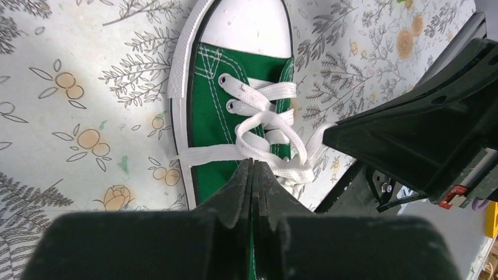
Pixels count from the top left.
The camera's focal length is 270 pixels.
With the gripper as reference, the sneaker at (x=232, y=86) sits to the left.
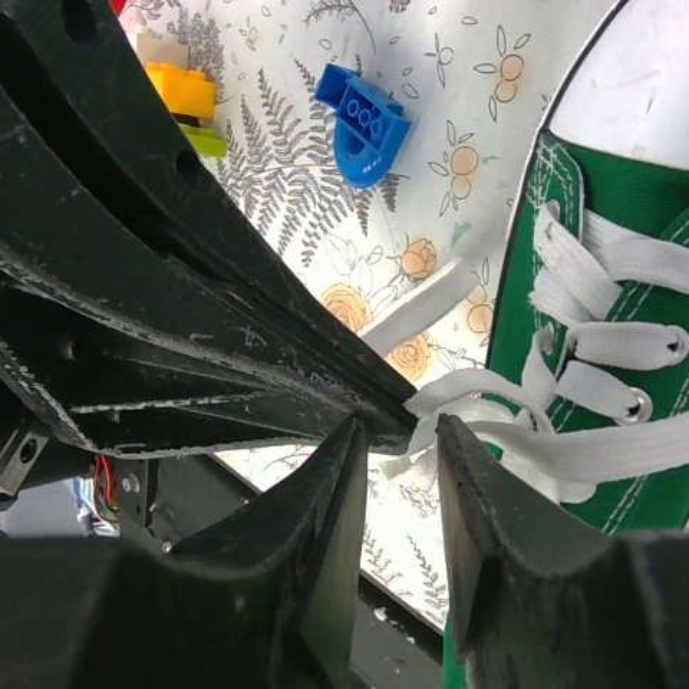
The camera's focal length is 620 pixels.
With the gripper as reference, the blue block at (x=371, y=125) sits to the left.
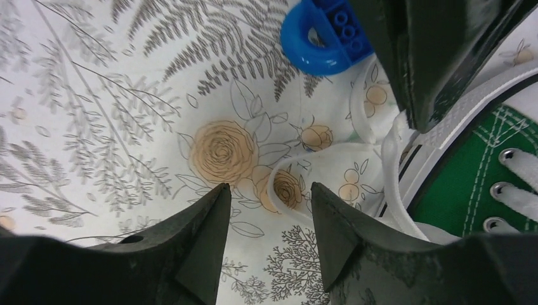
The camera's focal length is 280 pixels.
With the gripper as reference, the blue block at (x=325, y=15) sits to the right.
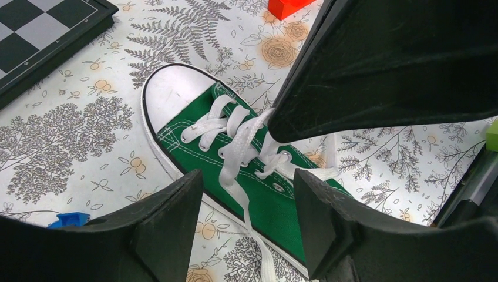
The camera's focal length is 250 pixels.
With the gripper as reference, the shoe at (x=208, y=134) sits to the left.
